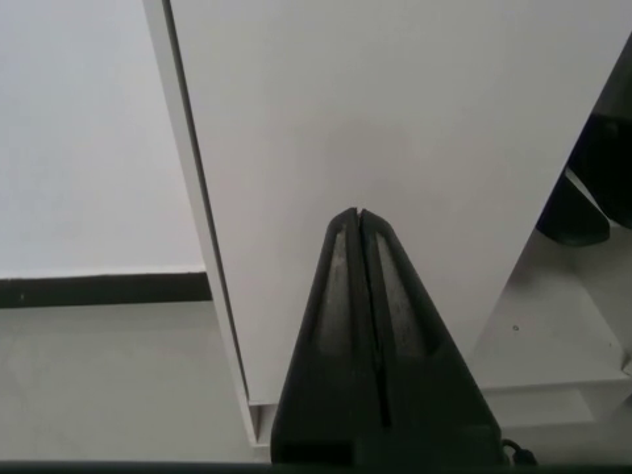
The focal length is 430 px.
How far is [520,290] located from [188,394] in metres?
0.528

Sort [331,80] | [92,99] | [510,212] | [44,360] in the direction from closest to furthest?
[331,80], [510,212], [92,99], [44,360]

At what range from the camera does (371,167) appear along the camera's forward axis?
26.2 cm

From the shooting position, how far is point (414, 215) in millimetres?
295

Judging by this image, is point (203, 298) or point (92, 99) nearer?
point (92, 99)

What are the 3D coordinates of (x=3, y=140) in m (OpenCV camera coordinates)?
(-0.395, -0.122, 0.546)

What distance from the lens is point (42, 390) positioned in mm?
660

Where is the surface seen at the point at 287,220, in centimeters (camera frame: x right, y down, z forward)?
(-1.9, -1.1, 28.4)

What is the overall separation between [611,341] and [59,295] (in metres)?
0.862

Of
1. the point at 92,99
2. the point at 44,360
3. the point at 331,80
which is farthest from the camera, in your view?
the point at 44,360

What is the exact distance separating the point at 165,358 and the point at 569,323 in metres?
0.617

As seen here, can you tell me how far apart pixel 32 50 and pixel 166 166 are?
18.9 centimetres

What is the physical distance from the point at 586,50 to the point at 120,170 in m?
0.545

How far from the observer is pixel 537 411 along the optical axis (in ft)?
2.124

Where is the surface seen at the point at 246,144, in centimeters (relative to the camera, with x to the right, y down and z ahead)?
(-3.8, -5.2, 24.0)

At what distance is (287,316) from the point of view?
0.354m

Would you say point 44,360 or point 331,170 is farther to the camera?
point 44,360

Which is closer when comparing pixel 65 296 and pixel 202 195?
pixel 202 195

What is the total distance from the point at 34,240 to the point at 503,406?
0.771 meters

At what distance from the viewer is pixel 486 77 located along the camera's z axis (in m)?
0.229

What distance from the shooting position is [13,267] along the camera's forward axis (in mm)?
700

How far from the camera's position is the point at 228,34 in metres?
0.198

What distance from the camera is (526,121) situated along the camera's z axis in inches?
9.91
